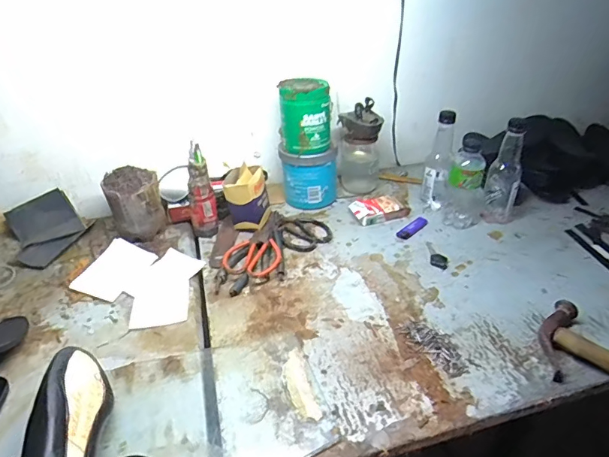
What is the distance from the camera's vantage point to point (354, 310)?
65.0 cm

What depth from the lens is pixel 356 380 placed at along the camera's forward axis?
55.0 centimetres

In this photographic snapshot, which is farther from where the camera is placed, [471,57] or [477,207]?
[471,57]

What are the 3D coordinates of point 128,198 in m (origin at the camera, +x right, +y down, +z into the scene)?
(-0.317, -0.055, 0.759)

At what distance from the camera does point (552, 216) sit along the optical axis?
82.4 cm

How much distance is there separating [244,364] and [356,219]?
1.240ft

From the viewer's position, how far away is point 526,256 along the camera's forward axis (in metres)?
0.724

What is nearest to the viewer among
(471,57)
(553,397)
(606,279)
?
(553,397)

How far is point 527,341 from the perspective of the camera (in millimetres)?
584

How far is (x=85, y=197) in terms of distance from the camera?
0.888 meters

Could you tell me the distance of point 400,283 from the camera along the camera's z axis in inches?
27.32

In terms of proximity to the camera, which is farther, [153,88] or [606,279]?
[153,88]

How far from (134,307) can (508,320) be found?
57.5cm

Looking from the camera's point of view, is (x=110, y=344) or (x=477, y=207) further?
(x=477, y=207)

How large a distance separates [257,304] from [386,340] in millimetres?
207

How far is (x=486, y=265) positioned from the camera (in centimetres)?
71.4

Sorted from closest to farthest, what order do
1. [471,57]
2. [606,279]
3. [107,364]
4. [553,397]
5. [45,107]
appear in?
[553,397] → [107,364] → [606,279] → [45,107] → [471,57]

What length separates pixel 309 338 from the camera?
1.993 ft

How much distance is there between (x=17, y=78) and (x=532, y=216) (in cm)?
98.8

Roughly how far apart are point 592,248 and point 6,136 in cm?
107.2

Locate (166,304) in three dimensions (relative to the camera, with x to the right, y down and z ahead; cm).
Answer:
(-22.3, 12.3, 68.1)

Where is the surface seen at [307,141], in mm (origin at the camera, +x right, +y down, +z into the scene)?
(6, -165, 806)

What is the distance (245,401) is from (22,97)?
670 mm
